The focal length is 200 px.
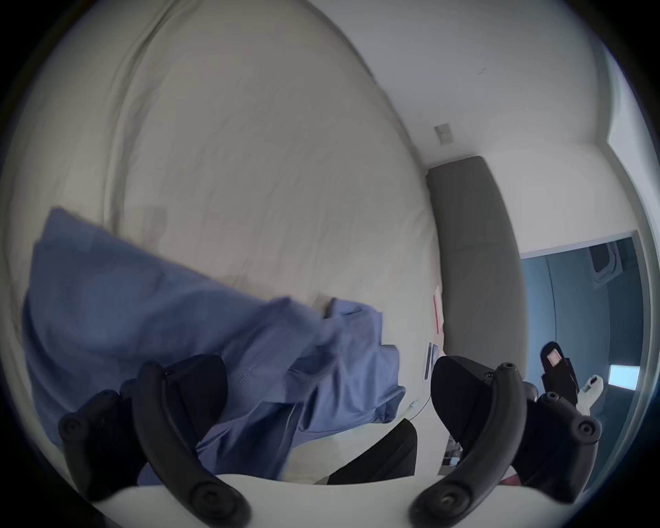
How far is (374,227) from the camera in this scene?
1.266ft

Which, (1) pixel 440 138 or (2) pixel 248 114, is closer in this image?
(2) pixel 248 114

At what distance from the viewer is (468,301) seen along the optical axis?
854 mm

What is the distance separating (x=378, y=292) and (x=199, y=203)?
330 mm

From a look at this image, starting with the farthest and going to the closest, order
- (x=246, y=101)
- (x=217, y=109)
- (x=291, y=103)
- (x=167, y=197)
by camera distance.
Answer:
(x=291, y=103) > (x=246, y=101) > (x=217, y=109) > (x=167, y=197)

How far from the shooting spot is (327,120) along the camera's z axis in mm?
293

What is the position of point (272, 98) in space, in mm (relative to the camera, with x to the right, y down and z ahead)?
(-77, -222, 190)

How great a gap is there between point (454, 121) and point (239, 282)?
1524 millimetres

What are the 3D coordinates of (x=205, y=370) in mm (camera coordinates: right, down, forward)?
(-53, 45, 64)

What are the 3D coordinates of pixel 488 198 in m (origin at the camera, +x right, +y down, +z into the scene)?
(1.014, -0.425, 0.942)

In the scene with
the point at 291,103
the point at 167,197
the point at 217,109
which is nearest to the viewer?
the point at 167,197

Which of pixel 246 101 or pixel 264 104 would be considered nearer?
pixel 246 101

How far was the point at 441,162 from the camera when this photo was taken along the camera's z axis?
1.259 metres

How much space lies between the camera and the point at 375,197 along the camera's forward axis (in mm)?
413

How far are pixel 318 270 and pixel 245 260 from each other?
0.098 meters

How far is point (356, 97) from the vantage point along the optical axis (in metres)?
0.436

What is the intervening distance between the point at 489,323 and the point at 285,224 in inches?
41.54

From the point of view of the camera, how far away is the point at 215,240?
0.140 m

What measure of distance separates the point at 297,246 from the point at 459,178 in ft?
4.711

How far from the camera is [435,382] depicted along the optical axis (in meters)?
0.080

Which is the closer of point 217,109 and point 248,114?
point 217,109

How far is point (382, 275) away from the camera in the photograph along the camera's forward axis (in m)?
0.393

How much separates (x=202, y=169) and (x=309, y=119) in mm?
203
